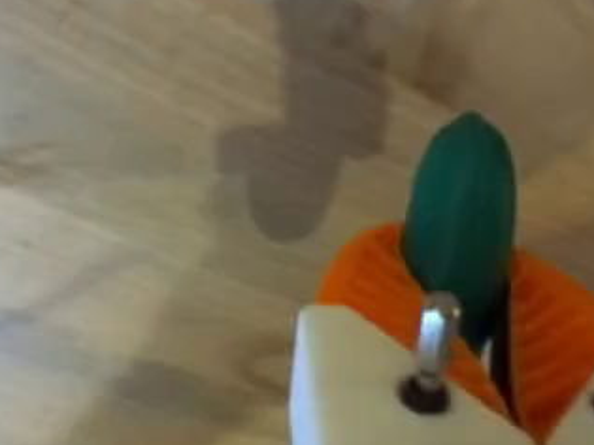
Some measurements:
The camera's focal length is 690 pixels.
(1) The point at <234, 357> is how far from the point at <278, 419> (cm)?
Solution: 4.1 centimetres
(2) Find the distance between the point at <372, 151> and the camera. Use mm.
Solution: 248 millimetres
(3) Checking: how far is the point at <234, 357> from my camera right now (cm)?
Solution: 28.1 centimetres
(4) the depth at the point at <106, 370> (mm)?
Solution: 273 millimetres
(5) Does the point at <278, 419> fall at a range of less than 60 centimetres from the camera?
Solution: yes
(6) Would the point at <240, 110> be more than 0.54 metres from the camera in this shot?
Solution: no
